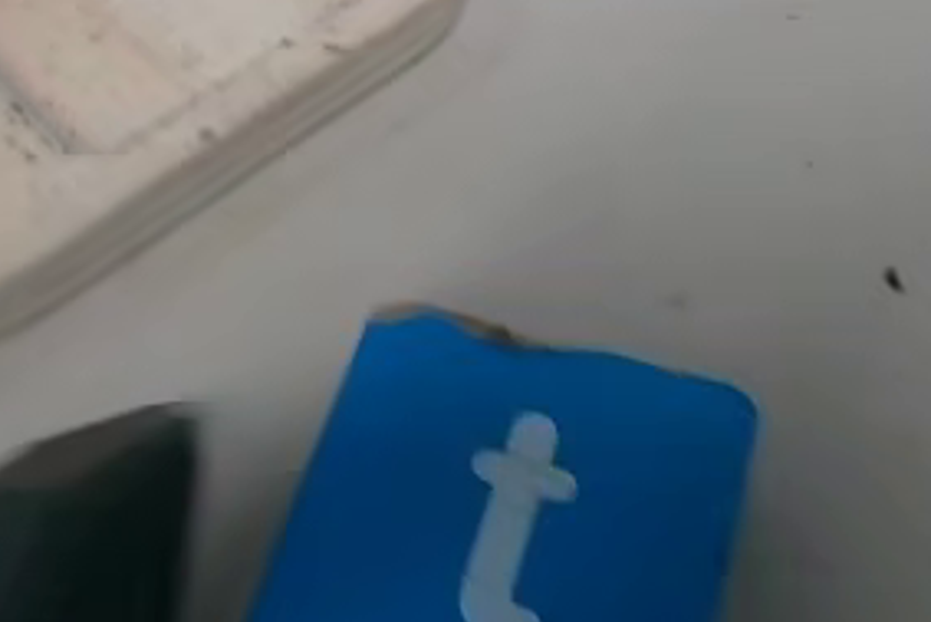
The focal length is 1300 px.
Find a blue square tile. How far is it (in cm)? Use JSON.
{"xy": [491, 590], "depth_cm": 9.1}
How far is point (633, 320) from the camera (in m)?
0.113
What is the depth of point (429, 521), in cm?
9.4
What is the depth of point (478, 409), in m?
0.098
